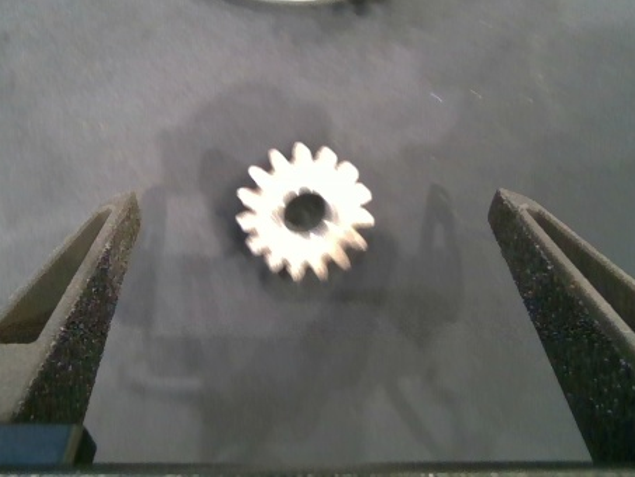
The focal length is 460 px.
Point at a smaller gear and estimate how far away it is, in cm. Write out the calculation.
Position in the image: (302, 219)
Opposite edges: (261, 254), (351, 165)
Size in the image = sqrt((351 - 261)^2 + (254 - 165)^2) = 127 px
Actual size: about 4.0 cm
Depth = focal length * actual size / size in the image = 460 * 4.0 / 127 = 14.5 cm
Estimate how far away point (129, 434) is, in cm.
18.5
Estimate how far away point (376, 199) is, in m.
0.167
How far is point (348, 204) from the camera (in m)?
0.141
